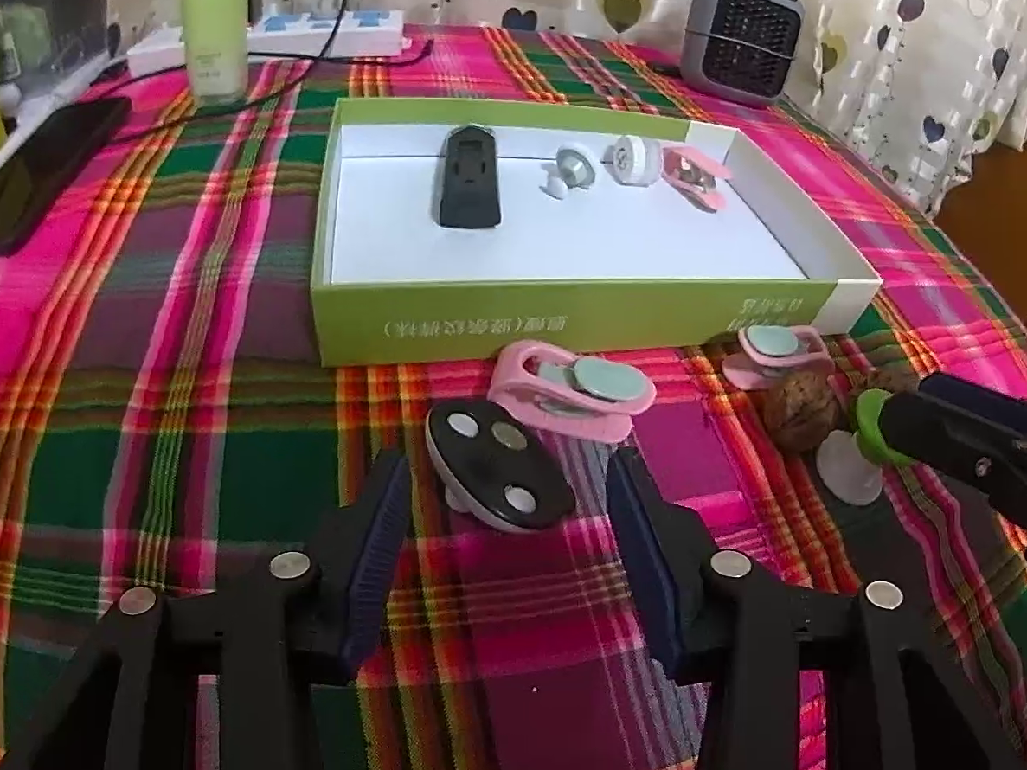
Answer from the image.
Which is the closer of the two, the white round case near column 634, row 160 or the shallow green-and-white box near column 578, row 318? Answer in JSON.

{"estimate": "shallow green-and-white box"}

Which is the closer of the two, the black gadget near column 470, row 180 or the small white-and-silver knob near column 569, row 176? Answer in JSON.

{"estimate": "black gadget"}

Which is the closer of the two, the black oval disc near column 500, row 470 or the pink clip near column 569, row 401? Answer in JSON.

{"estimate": "black oval disc"}

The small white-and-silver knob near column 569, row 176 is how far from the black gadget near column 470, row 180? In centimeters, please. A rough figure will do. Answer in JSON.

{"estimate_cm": 6}

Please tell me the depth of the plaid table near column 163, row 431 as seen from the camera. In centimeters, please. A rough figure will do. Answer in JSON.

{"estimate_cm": 14}

